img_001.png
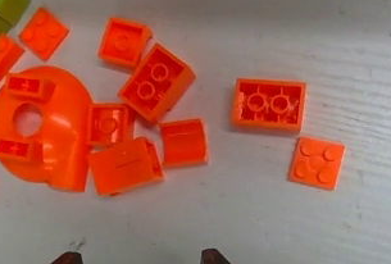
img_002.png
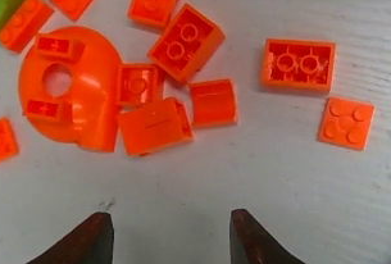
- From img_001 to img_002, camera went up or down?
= down
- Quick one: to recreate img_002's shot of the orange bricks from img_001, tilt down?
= yes
